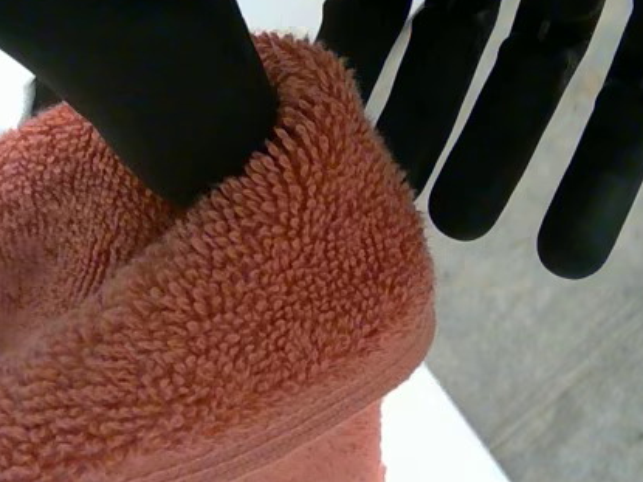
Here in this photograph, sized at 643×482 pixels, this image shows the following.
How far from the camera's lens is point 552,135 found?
76.5cm

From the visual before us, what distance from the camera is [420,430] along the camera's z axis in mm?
628

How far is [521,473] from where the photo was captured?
689 mm

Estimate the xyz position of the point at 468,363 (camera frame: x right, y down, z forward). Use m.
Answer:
(0.190, 0.158, 0.768)

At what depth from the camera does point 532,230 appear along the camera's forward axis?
75.5cm

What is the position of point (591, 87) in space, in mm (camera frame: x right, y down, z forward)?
(342, -195, 747)

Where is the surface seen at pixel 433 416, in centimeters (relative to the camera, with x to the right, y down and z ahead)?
(12.5, 19.6, 67.1)

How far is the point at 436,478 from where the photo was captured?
0.571 meters

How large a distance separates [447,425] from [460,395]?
0.092m

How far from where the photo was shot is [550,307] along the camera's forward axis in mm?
716

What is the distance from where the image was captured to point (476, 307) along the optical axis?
780 mm

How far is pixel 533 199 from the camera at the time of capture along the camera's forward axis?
2.499 feet

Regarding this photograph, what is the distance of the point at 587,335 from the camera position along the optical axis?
0.679 meters
